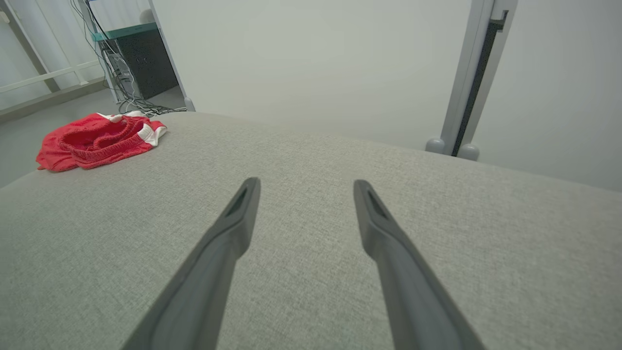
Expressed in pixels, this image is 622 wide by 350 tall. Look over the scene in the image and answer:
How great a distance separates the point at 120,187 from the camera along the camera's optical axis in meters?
0.29

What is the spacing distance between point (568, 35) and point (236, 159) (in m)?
0.54

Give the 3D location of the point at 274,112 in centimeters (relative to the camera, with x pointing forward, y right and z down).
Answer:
(77.9, -11.4, -19.7)

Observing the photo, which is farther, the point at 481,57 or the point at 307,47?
the point at 307,47

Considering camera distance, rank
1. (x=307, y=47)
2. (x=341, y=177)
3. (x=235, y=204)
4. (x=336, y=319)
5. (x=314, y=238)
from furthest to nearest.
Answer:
(x=307, y=47) → (x=341, y=177) → (x=314, y=238) → (x=336, y=319) → (x=235, y=204)

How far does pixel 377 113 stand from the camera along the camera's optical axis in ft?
1.93

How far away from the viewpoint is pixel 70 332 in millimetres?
154

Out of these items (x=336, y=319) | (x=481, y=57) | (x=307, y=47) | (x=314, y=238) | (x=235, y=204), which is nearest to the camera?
(x=235, y=204)

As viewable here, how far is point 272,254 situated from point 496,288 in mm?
156

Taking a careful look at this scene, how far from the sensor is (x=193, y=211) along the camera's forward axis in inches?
9.26

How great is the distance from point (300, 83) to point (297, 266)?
0.58 metres

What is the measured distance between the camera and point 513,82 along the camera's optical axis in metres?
0.42

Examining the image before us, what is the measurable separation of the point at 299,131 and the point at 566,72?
45.8 cm

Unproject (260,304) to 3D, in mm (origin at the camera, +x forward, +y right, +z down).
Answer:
(156, -33, 88)

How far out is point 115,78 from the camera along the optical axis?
1778 mm

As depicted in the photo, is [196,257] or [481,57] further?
[481,57]

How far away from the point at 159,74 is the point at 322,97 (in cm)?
192.8

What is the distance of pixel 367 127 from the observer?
0.62m

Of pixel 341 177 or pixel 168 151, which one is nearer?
pixel 341 177

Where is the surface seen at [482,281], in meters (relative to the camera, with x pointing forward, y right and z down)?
(0.154, 0.116, 0.073)

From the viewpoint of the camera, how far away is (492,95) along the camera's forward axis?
1.466 ft

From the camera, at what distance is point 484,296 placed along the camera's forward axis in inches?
5.75

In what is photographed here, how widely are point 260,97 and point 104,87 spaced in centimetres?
261.0
